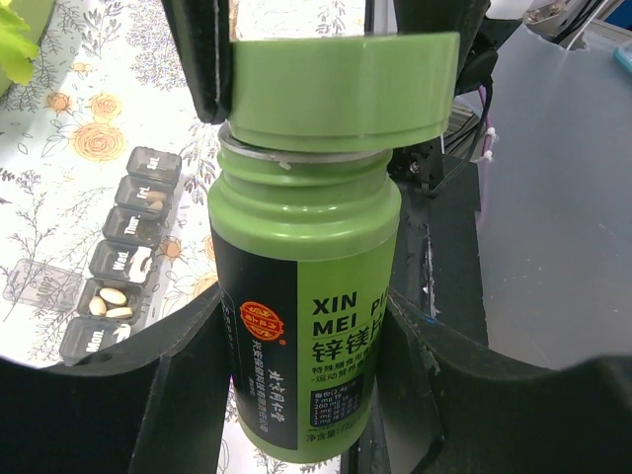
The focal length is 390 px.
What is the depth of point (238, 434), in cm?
26.8
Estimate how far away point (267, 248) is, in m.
0.082
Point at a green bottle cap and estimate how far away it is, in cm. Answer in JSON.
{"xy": [352, 93], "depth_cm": 6.5}
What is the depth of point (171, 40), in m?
0.401
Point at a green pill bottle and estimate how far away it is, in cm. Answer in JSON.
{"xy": [303, 197], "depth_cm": 7.8}
